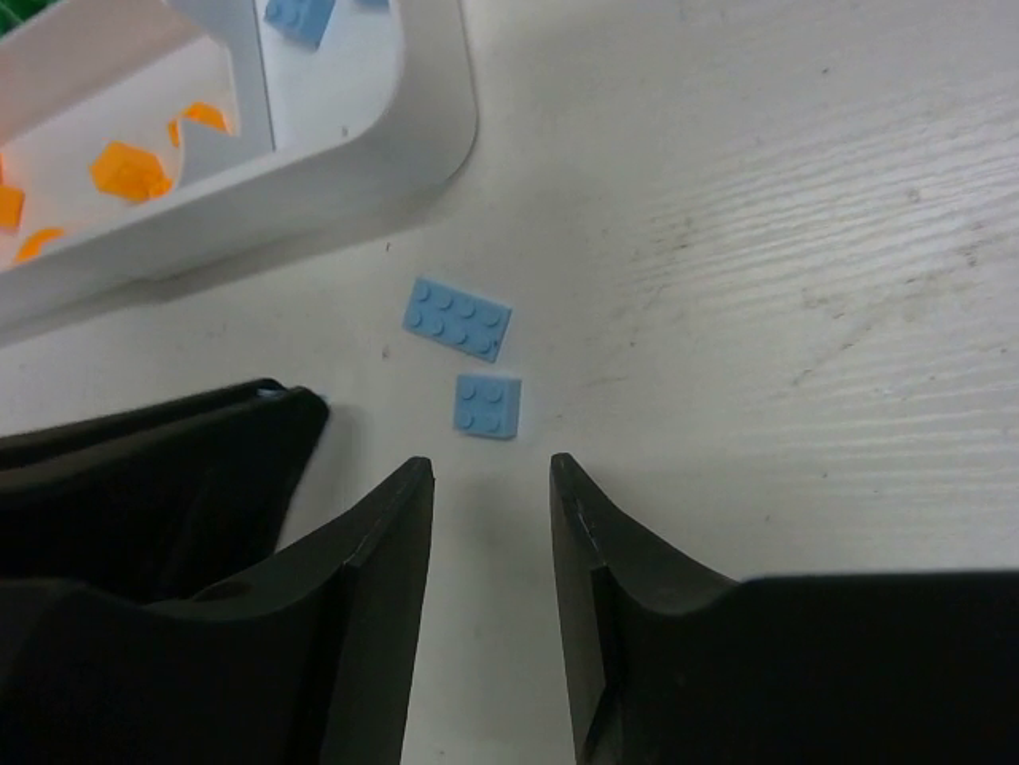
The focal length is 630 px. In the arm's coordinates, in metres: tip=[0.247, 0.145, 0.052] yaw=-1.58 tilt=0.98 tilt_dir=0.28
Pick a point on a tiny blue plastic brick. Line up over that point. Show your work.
Tiny blue plastic brick: pixel (486, 413)
Where the gripper would land: (537, 460)
Offset right in the image: about -0.011 m
Offset up in the image: about 0.014 m
Image right, in the arm's axes = (cos(yaw), sin(yaw)) = (cos(-1.58), sin(-1.58)) = (-0.009, -1.000)
Image up, in the arm's axes = (-sin(yaw), cos(yaw)) = (1.000, -0.009)
Move = offset right * image right + offset up * image up = -0.011 * (-0.009, -1.000) + 0.014 * (1.000, -0.009) = (0.014, 0.011) m
Goal = tip + move = (0.247, 0.145) + (0.014, 0.011) = (0.261, 0.156) m
Length of the move = sqrt(0.014^2 + 0.011^2) = 0.018 m
Lined up before moving (within 0.02 m)? 0.018 < 0.02, so yes
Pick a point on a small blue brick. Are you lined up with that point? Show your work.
Small blue brick: pixel (443, 314)
Where the gripper would land: (537, 460)
Offset right in the image: about -0.026 m
Offset up in the image: about 0.043 m
Image right, in the arm's axes = (cos(yaw), sin(yaw)) = (cos(-1.58), sin(-1.58)) = (-0.009, -1.000)
Image up, in the arm's axes = (-sin(yaw), cos(yaw)) = (1.000, -0.009)
Move = offset right * image right + offset up * image up = -0.026 * (-0.009, -1.000) + 0.043 * (1.000, -0.009) = (0.043, 0.026) m
Goal = tip + move = (0.247, 0.145) + (0.043, 0.026) = (0.290, 0.171) m
Length of the move = sqrt(0.043^2 + 0.026^2) = 0.050 m
Lined up (within 0.02 m)? 0.050 >= 0.02, so no
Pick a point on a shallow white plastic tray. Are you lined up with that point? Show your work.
Shallow white plastic tray: pixel (129, 72)
Where the gripper would land: (537, 460)
Offset right in the image: about -0.151 m
Offset up in the image: about 0.141 m
Image right, in the arm's axes = (cos(yaw), sin(yaw)) = (cos(-1.58), sin(-1.58)) = (-0.009, -1.000)
Image up, in the arm's axes = (-sin(yaw), cos(yaw)) = (1.000, -0.009)
Move = offset right * image right + offset up * image up = -0.151 * (-0.009, -1.000) + 0.141 * (1.000, -0.009) = (0.142, 0.150) m
Goal = tip + move = (0.247, 0.145) + (0.142, 0.150) = (0.389, 0.295) m
Length of the move = sqrt(0.142^2 + 0.150^2) = 0.207 m
Lined up (within 0.02 m)? 0.207 >= 0.02, so no
